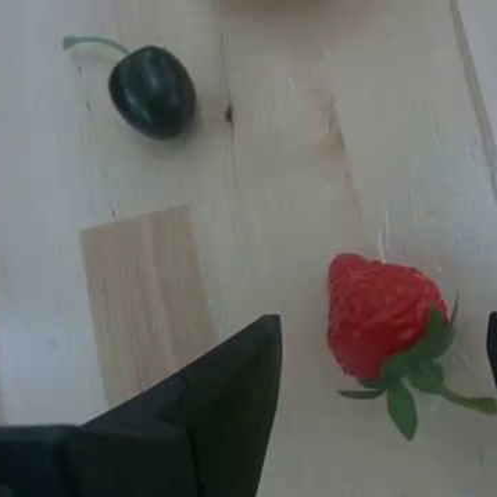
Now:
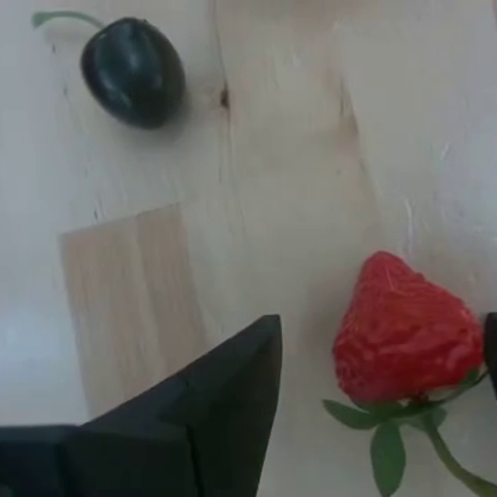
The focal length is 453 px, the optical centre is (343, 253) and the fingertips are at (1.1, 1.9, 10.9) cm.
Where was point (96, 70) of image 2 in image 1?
[121, 89]
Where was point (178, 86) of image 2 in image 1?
[190, 103]
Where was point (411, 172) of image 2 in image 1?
[388, 180]
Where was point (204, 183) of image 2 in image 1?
[210, 187]
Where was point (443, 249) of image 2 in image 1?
[415, 245]
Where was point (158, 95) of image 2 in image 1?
[174, 110]
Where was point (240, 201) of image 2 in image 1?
[242, 202]
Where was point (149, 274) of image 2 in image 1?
[161, 266]
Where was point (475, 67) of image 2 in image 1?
[442, 92]
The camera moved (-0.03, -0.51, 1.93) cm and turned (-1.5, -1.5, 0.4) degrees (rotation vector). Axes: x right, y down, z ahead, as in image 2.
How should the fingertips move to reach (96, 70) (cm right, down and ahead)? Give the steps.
Same point in image 1: (121, 89)
Lens distortion: small
Corrected for the turn = (121, 89) rotated by (1.5, 1.5, -0.4) degrees = (132, 79)
Shift in x = 132 - 96 = 36 px
Pixels from centre = 132 - 343 = -211 px
Depth = (focal length * move right - pixels from centre * move ahead) / shift = (453 * (-0.03) - (-211) * 1.93) / 36 = (-13.59 - (-407.23)) / 36 = 393.64 / 36 = 10.9 cm
Right of the camera = (x - centre x) * depth / focal length = (96 - 343) * 10.9 / 453 = -5.9 cm
Down from the camera = (y - centre y) * depth / focal length = (70 - 253) * 10.9 / 453 = -4.4 cm
From the fingertips = (right, down, depth) - fingertips = (-5.9, -4.4, 10.9) - (1.1, 1.9, 10.9) = (-7.0, -6.3, 0.0) cm
If I closed now, would that point be between the fingertips? no
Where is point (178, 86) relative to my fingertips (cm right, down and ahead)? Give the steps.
Same point in image 1: (190, 103)
Lens distortion: small
Corrected for the turn = (190, 103) rotated by (1.5, 1.5, -0.4) degrees = (201, 92)
Shift in x = 201 - 178 = 23 px
Pixels from centre = 201 - 343 = -142 px
Depth = (focal length * move right - pixels from centre * move ahead) / shift = (453 * (-0.03) - (-142) * 1.93) / 23 = (-13.59 - (-274.06)) / 23 = 260.47 / 23 = 11.3 cm
Right of the camera = (x - centre x) * depth / focal length = (178 - 343) * 11.3 / 453 = -4.1 cm
Down from the camera = (y - centre y) * depth / focal length = (86 - 253) * 11.3 / 453 = -4.2 cm
From the fingertips = (right, down, depth) - fingertips = (-4.1, -4.2, 11.3) - (1.1, 1.9, 10.9) = (-5.2, -6.1, 0.4) cm
If I closed now, would that point be between the fingertips? no
